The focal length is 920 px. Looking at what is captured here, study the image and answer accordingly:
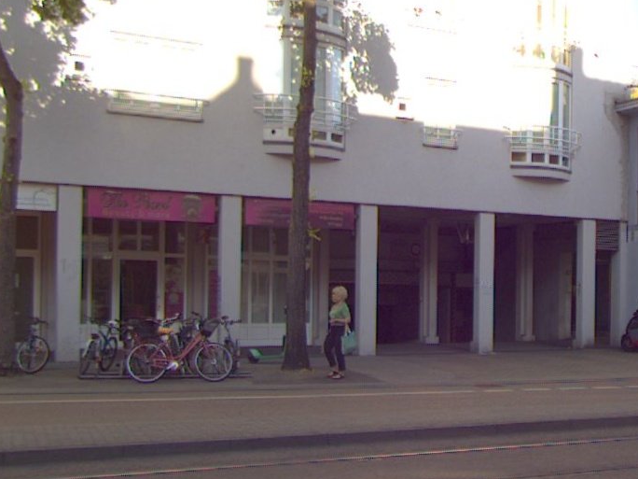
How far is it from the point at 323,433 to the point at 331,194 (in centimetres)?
1268

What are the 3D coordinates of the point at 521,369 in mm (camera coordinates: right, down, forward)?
(4058, 2476, 17867)

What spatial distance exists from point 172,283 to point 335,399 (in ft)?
38.9

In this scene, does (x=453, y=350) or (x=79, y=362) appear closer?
(x=79, y=362)

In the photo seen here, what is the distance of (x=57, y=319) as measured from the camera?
1946cm

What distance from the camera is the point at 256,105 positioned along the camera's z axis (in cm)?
2110

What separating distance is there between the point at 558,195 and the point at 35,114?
1284cm

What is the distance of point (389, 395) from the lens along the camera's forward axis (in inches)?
498

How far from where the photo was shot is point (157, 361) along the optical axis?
1646 centimetres

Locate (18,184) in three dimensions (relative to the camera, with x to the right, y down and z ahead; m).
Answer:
(-5.83, -1.02, 19.48)

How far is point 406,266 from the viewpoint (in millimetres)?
30793

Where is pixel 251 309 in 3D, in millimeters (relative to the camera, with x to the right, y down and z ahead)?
(-1668, 1772, 24445)

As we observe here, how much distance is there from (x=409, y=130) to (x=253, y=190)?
164 inches

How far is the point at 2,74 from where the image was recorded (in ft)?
51.5

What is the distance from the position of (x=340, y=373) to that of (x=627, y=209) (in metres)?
11.8

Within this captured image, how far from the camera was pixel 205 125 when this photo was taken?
67.9 ft

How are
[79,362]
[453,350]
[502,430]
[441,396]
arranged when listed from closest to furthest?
1. [502,430]
2. [441,396]
3. [79,362]
4. [453,350]

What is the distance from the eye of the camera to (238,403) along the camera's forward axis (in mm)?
11747

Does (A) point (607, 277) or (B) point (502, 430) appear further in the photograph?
(A) point (607, 277)

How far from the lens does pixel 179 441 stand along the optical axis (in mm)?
9137

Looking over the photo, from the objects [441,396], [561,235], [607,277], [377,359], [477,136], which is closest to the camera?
[441,396]

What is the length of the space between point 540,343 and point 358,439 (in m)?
15.0

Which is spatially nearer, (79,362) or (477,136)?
(79,362)
